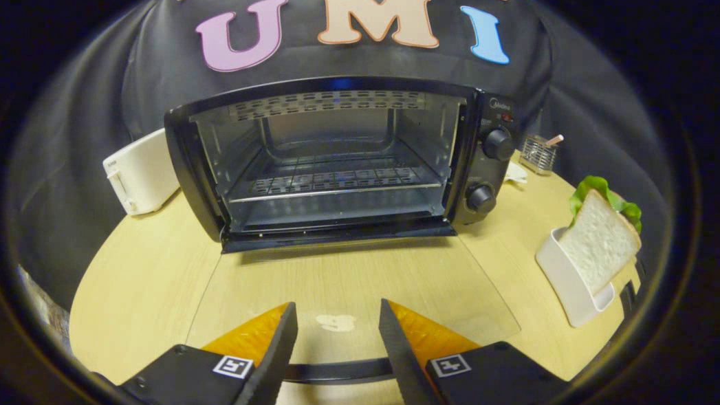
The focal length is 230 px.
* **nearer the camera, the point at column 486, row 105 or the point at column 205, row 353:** The point at column 205, row 353
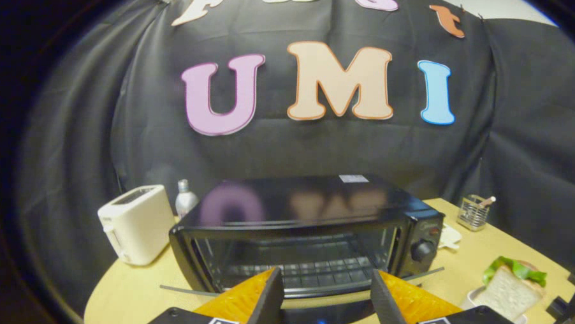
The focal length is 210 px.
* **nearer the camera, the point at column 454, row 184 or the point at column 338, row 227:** The point at column 338, row 227
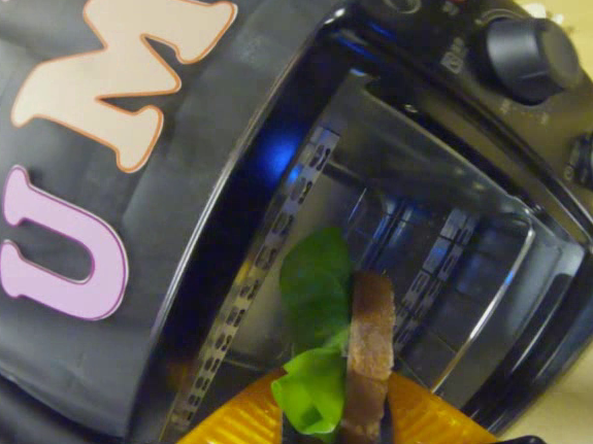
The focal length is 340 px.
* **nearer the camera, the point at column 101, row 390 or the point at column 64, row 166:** The point at column 64, row 166
